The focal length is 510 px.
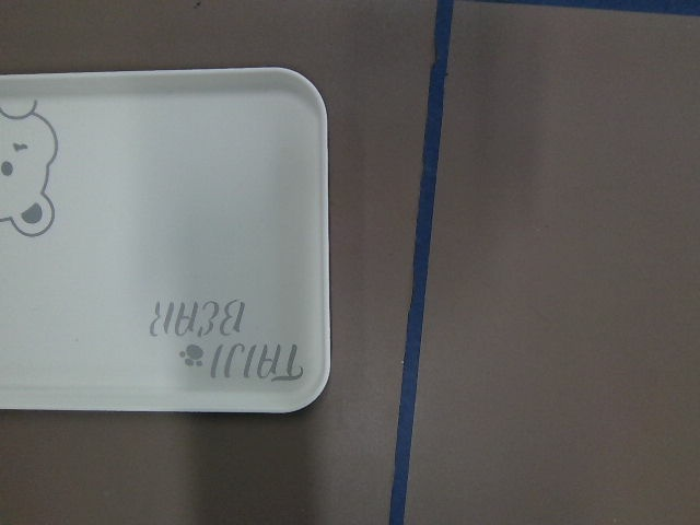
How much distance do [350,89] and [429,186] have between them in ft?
0.266

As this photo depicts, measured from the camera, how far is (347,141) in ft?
1.082

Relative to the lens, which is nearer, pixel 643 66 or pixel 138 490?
pixel 643 66

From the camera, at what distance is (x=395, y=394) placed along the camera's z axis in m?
0.344

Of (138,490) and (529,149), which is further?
(138,490)

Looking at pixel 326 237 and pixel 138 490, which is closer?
pixel 326 237

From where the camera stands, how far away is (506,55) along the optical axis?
1.055 feet

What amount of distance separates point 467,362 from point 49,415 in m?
0.295

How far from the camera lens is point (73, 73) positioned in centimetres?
33.0

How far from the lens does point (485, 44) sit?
32.1cm

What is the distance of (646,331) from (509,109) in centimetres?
17.2

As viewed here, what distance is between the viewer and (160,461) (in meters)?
0.356

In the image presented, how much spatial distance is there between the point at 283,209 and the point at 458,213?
115 millimetres

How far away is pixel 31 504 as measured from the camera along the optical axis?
0.364m

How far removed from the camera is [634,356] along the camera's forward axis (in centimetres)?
33.5

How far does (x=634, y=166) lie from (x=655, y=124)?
2.9 centimetres

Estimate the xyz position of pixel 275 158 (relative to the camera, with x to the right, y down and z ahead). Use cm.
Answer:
(-5.0, -6.7, 33.1)

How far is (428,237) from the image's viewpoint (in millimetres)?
333

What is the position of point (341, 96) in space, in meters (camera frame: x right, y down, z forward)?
(-0.006, -0.106, 0.328)

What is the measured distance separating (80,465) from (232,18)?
0.326 metres

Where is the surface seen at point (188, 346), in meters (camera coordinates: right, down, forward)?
(-0.111, 0.058, 0.346)
